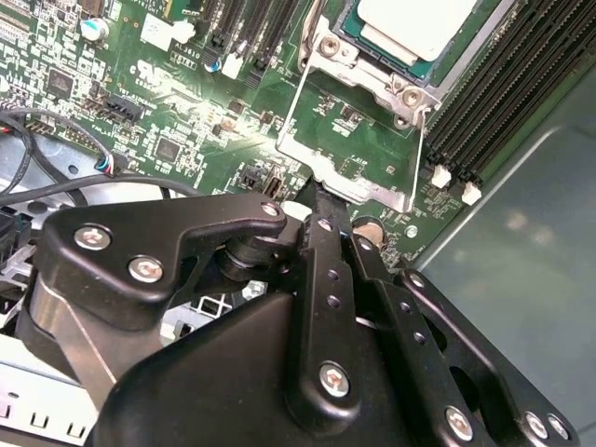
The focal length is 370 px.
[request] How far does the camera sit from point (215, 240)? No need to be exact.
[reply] 0.10 meters
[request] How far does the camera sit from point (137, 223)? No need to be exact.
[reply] 0.08 meters
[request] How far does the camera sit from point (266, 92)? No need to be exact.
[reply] 0.18 meters
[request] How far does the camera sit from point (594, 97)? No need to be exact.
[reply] 0.17 meters
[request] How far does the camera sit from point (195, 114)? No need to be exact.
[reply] 0.19 meters
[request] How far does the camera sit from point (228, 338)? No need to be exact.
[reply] 0.07 meters
